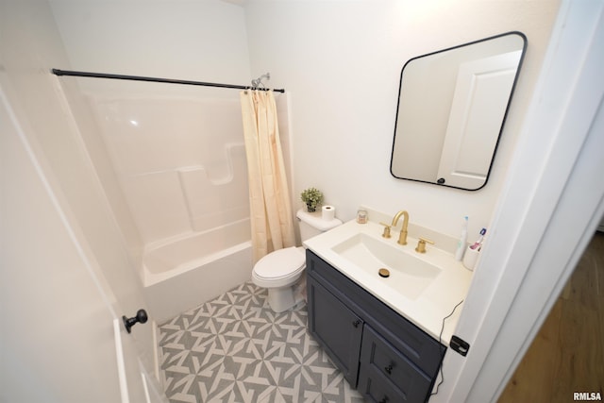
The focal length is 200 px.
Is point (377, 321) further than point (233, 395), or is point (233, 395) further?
point (233, 395)

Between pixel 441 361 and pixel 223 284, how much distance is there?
5.81 feet

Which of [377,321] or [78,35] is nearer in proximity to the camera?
[377,321]

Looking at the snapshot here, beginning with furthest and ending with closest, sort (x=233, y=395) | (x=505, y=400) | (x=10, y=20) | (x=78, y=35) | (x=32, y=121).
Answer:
(x=78, y=35) → (x=233, y=395) → (x=505, y=400) → (x=10, y=20) → (x=32, y=121)

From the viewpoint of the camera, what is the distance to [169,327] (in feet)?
5.24

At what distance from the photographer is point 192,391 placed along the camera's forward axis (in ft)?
3.98

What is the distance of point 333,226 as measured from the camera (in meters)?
1.48

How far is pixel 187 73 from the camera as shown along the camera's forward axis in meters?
1.86

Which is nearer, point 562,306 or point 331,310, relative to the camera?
point 331,310

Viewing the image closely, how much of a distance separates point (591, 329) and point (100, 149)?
3.75 meters

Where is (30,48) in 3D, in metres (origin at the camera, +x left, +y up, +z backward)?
(1.03, 0.58, -0.74)

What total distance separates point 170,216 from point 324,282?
180cm

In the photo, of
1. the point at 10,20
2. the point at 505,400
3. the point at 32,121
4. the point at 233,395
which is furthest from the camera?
the point at 233,395

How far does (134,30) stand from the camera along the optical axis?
159cm

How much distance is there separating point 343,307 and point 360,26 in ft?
5.12

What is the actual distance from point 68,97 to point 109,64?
2.13 ft

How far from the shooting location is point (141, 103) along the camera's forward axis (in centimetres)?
175

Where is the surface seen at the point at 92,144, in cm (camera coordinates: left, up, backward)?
(150, 40, -140)

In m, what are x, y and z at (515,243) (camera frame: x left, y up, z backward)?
(-0.46, -0.09, -0.42)

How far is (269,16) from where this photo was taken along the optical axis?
1.69 metres

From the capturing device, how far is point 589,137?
12.9 inches

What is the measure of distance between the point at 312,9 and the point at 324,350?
234cm

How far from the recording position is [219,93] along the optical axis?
2051 millimetres
